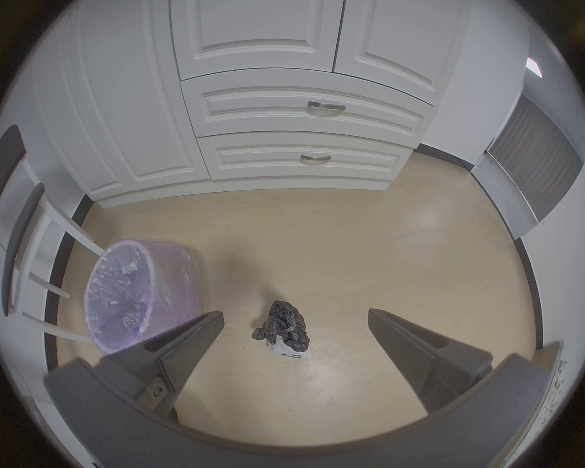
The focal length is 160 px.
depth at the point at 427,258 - 53.3 cm.
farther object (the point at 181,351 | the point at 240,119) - The point at 240,119.
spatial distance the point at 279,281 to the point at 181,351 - 42.7 cm.
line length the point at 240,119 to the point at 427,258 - 85.2 cm.
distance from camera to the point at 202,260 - 48.1 cm.
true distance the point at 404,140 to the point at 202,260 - 84.1 cm.
